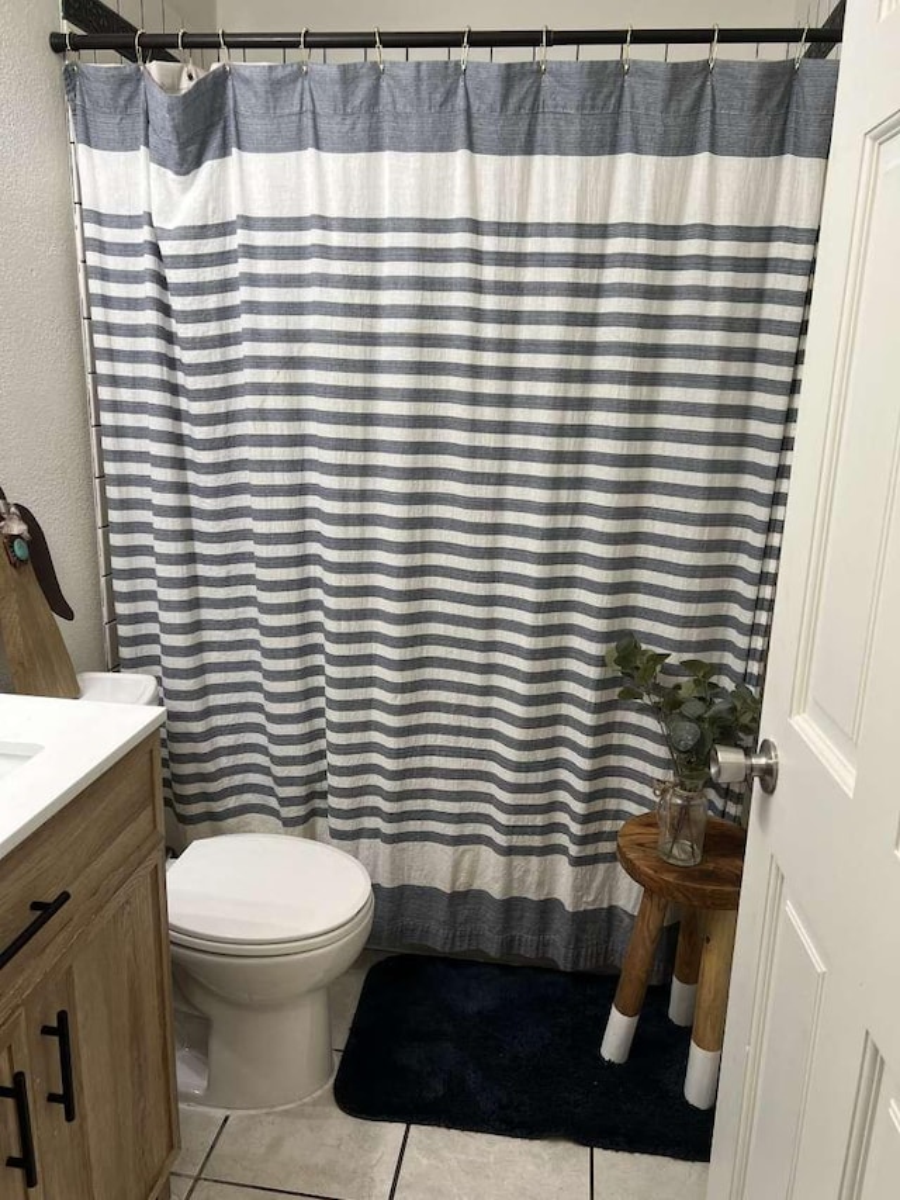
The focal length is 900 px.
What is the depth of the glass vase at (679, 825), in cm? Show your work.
Edge pixels: (679, 784), (679, 867)
Physical size ≈ 15.9 cm
Size in pixels = 867 - 784 = 83 px
Distance from the camera = focal length * physical size / size in pixels = 900 * 15.9 / 83 = 172.4 cm
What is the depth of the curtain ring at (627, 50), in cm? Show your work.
Edge pixels: (628, 28), (624, 73)
Physical size ≈ 8.4 cm
Size in pixels = sqrt((628 - 624)^2 + (73 - 28)^2) = 45 px
Distance from the camera = focal length * physical size / size in pixels = 900 * 8.4 / 45 = 168.0 cm
